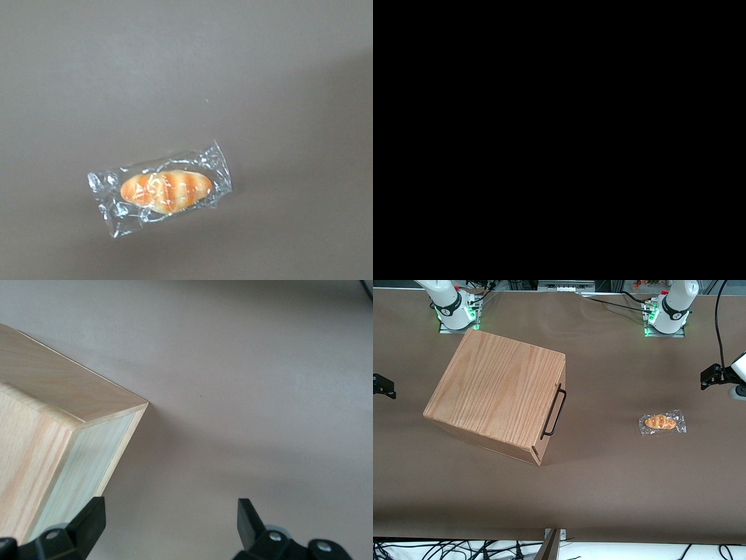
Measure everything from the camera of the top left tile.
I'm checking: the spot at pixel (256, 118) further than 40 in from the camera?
Nope
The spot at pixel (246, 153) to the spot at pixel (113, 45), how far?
10 in
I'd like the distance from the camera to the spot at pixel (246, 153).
22 in
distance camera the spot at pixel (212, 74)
21 in
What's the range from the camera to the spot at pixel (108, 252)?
21 in
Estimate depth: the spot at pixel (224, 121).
21 in
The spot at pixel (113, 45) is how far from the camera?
20 in
